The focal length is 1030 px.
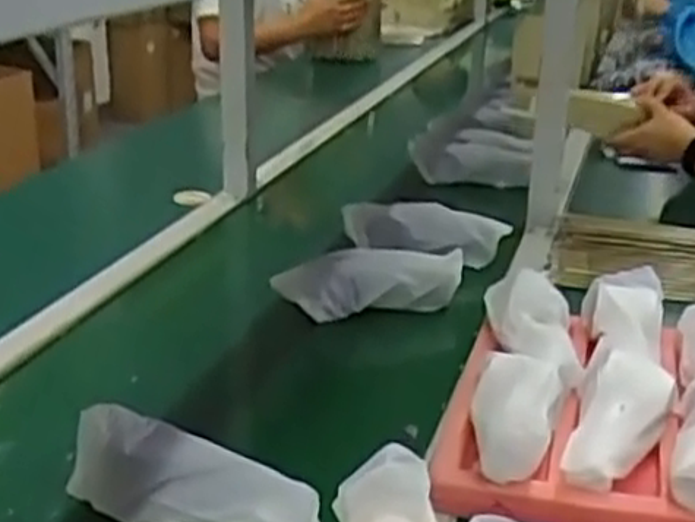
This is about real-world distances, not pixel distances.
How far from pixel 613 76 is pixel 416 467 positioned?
65.00 inches

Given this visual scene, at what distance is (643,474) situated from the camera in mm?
758

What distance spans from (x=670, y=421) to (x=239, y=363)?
55.1cm

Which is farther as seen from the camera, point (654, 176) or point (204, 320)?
point (654, 176)

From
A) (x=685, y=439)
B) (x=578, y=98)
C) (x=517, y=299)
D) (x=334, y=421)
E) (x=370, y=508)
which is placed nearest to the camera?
(x=370, y=508)

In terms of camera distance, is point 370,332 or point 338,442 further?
point 338,442

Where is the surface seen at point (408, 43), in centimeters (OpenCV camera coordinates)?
(14.3, -50.6, 239.6)

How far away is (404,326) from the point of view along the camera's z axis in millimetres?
1083

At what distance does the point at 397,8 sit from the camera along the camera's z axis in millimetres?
2488

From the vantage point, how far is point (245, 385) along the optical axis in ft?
4.022

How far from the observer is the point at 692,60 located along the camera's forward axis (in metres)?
1.868

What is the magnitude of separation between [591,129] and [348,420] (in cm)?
55.2

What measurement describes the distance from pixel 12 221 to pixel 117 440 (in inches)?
26.08

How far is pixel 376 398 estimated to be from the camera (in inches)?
45.48

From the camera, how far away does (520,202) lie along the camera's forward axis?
1461 millimetres

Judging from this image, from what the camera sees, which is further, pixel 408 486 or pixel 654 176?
pixel 654 176

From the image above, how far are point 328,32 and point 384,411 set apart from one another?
3.861ft

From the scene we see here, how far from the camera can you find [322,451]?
1.267 m

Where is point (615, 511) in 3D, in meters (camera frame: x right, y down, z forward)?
(0.185, 0.173, 0.701)

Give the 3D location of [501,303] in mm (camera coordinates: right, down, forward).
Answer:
(140, 39, 931)

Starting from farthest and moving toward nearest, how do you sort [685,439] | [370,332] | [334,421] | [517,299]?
[334,421]
[370,332]
[517,299]
[685,439]

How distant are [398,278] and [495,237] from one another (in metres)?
0.203

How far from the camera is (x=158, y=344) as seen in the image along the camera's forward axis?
4.108 ft
